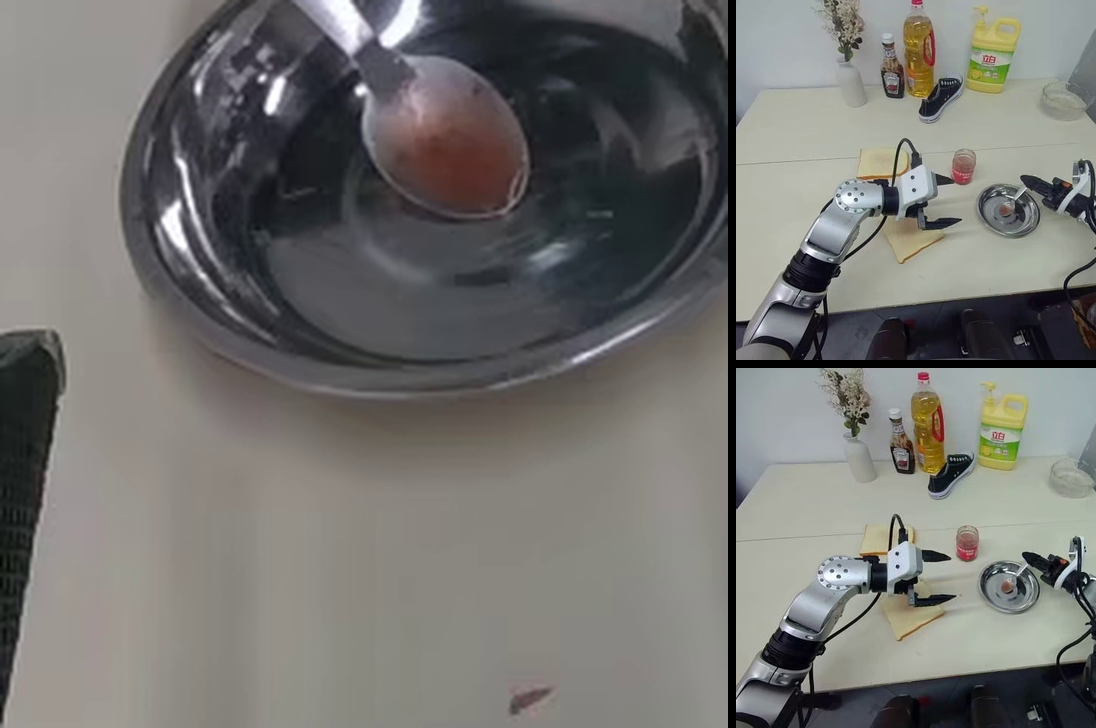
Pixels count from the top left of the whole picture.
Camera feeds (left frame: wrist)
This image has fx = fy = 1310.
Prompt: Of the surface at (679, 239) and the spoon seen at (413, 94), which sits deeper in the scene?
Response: spoon seen at (413, 94)

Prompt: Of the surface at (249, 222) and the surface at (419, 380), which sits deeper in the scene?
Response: surface at (249, 222)

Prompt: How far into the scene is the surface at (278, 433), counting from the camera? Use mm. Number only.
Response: 246

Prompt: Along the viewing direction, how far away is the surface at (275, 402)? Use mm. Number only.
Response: 251

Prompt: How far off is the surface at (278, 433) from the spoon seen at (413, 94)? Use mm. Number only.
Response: 77

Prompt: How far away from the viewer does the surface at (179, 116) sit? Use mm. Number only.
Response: 271

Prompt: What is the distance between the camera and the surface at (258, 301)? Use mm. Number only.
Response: 251

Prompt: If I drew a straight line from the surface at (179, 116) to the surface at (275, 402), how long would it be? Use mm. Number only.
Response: 67

